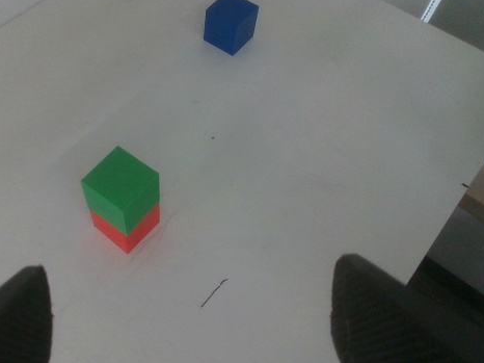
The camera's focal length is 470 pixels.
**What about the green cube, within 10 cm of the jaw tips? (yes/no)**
no

